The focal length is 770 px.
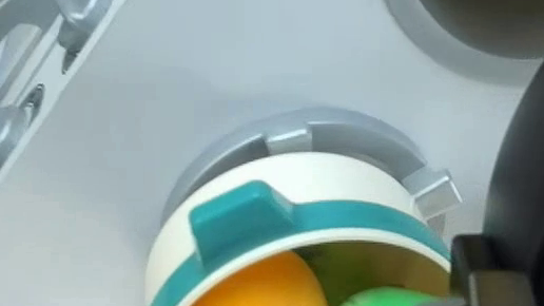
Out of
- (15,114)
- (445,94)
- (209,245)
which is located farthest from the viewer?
(15,114)

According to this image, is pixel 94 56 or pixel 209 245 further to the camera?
pixel 94 56

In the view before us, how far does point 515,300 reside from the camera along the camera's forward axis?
12.1cm

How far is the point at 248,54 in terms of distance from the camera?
1.003ft

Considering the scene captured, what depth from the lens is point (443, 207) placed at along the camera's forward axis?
34.5 centimetres

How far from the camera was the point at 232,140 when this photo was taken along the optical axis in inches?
12.64

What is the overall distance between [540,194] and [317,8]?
18.0 cm

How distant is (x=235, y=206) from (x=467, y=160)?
0.148 metres

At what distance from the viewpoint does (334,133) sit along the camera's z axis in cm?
32.2

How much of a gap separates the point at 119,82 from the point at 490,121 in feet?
0.523

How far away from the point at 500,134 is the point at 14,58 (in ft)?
0.827

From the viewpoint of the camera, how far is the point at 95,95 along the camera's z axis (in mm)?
305

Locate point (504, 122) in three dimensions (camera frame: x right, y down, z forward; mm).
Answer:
(105, -14, 341)

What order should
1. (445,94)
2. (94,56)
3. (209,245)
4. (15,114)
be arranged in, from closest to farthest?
1. (209,245)
2. (94,56)
3. (445,94)
4. (15,114)

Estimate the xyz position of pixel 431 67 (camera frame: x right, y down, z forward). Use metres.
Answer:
(0.067, -0.036, 0.320)

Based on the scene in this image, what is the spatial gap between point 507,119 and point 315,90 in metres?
0.091

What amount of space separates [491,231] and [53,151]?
20.5 centimetres

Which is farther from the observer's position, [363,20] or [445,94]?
[445,94]

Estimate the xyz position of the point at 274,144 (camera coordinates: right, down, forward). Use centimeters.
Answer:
(0.2, -0.4, 31.5)

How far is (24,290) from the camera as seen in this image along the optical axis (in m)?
0.349

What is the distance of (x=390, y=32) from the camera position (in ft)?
1.013

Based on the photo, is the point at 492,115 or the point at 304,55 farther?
the point at 492,115

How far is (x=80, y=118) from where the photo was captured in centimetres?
31.0
